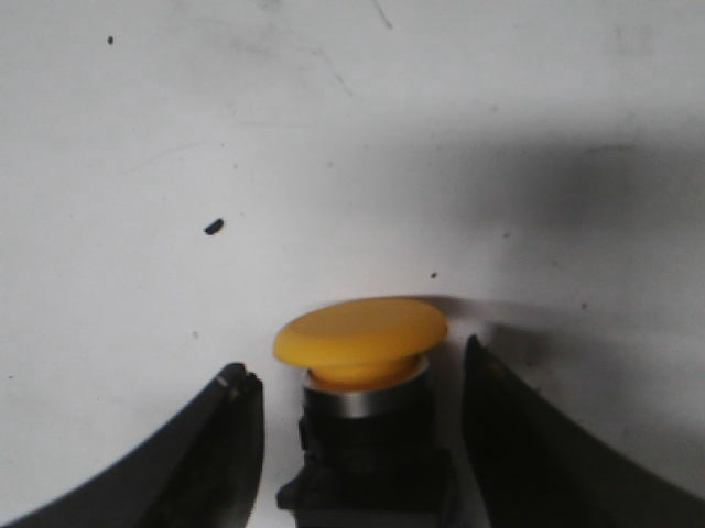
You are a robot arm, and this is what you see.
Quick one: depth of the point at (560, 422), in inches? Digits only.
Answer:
3.3
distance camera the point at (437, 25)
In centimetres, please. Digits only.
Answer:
12.8
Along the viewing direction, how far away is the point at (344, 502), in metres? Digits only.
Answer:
0.110
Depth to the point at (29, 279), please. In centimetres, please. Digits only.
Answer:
16.5
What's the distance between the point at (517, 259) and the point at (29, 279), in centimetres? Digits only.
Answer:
14.1
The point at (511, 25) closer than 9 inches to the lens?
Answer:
Yes.
